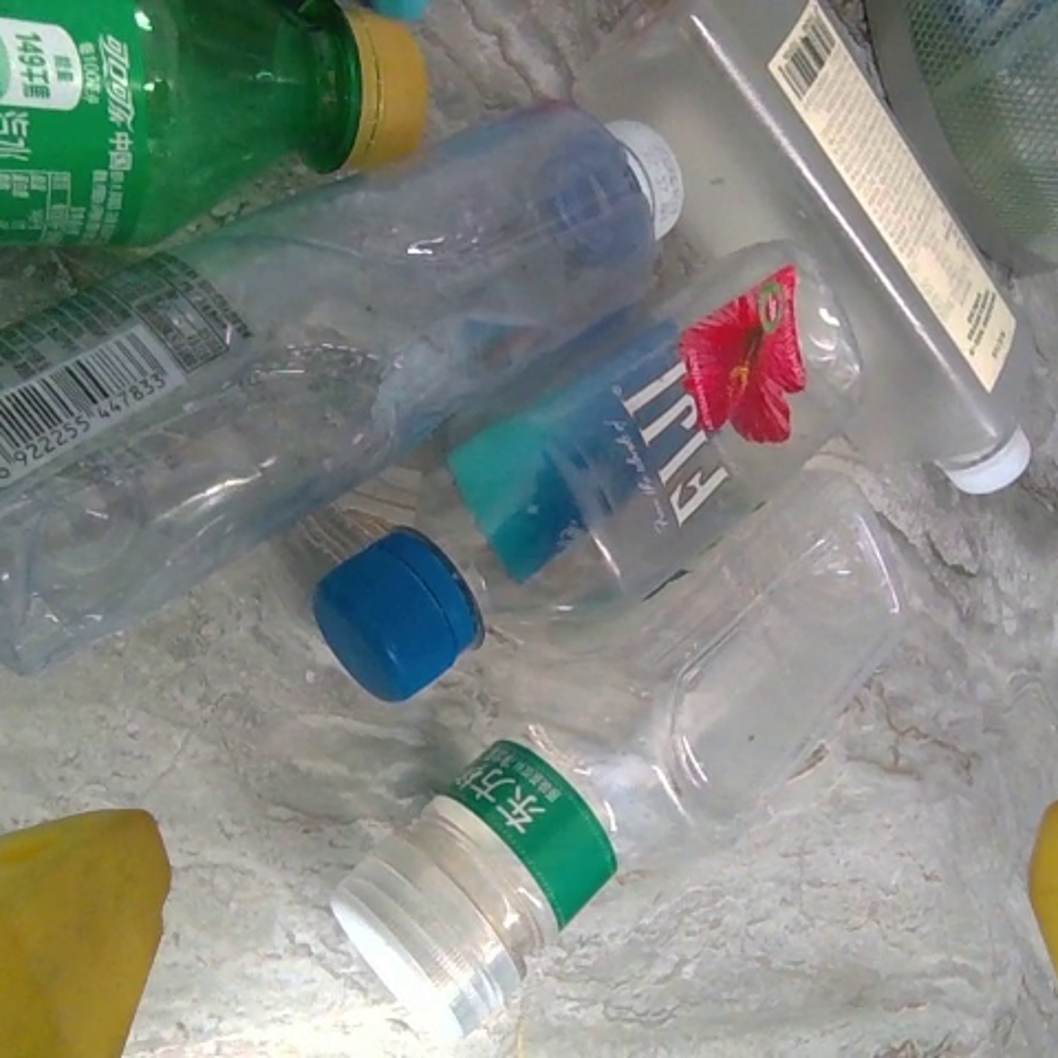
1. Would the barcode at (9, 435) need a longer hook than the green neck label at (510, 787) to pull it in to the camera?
No.
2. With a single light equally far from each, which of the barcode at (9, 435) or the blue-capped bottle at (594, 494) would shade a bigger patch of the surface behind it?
The blue-capped bottle.
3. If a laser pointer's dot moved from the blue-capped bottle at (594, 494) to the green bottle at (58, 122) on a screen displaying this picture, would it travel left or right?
Left.
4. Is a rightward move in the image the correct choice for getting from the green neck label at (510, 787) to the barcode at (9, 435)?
No.
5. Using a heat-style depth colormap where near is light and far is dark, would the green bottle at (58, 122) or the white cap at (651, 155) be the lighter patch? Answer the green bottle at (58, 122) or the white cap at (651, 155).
The green bottle.
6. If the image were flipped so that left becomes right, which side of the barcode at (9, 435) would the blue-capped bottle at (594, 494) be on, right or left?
Left.
